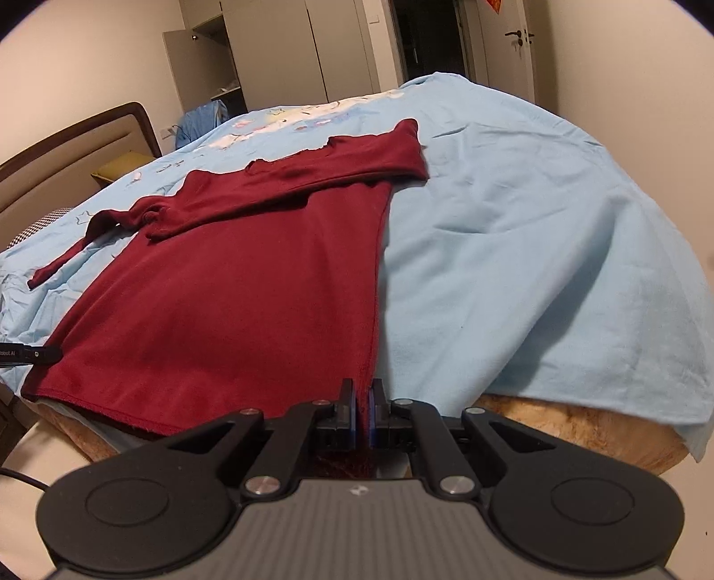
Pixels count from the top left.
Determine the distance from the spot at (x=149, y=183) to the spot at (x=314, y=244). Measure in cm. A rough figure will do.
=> 101 cm
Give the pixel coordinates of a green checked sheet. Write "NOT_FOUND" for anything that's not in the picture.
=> NOT_FOUND
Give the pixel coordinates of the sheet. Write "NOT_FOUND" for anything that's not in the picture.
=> (x=535, y=250)
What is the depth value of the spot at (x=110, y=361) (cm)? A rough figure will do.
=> 21 cm
